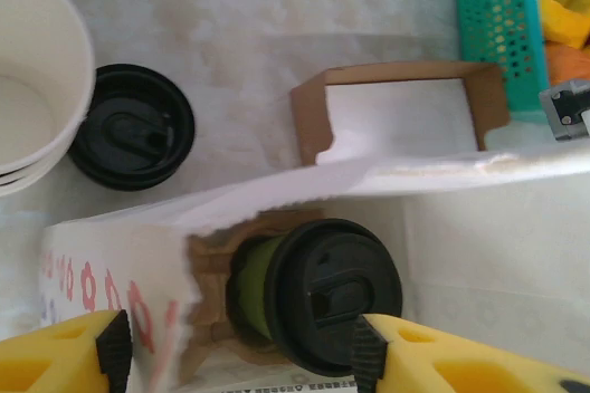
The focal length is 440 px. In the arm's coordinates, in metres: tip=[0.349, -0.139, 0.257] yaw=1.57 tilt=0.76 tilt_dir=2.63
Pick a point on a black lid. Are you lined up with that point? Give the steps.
Black lid: at (133, 141)
Going straight down, the gripper lands at: (97, 278)
Offset right in the picture: about 0.015 m
Offset up in the picture: about 0.096 m
Picture right, in the arm's axes = (cos(yaw), sin(yaw)) = (cos(1.57), sin(1.57)) = (0.001, 1.000)
Picture up, in the arm's axes = (-sin(yaw), cos(yaw)) = (-1.000, 0.001)
Move = offset right * picture right + offset up * picture up = 0.015 * (0.001, 1.000) + 0.096 * (-1.000, 0.001) = (-0.096, 0.015) m
Target = tip + move = (0.349, -0.139) + (-0.096, 0.015) = (0.253, -0.124) m
Length of the move = sqrt((-0.096)^2 + 0.015^2) = 0.097 m
Lined up (within 0.02 m)? 0.097 >= 0.02, so no
